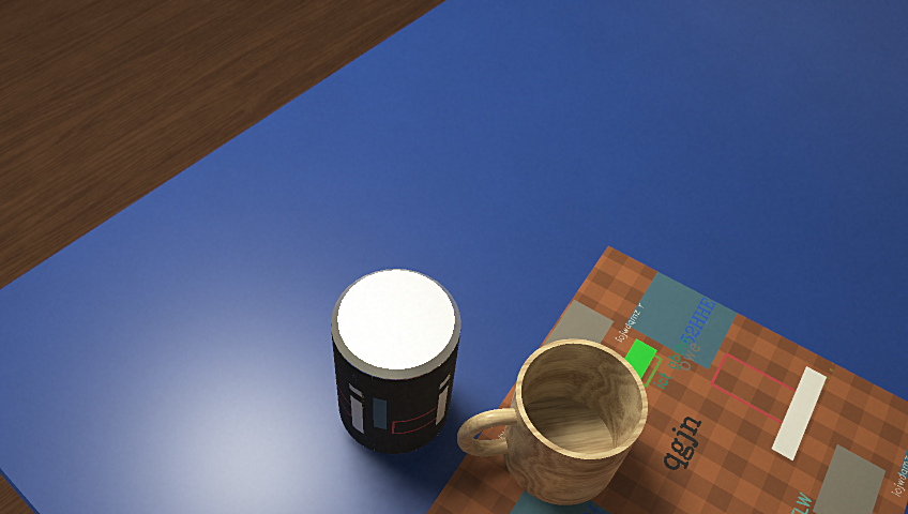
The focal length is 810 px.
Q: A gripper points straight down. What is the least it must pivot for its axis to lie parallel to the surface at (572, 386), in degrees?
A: 1
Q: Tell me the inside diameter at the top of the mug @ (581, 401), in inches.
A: 2.8
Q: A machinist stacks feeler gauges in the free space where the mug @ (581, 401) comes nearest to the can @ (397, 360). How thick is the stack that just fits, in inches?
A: 0.7
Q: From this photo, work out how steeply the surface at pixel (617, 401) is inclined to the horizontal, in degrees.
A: 89
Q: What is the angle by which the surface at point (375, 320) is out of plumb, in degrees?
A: 90
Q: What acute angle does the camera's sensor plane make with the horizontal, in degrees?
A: 37
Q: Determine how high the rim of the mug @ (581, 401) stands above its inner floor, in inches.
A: 2.7
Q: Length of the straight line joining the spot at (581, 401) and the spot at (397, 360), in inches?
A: 6.4
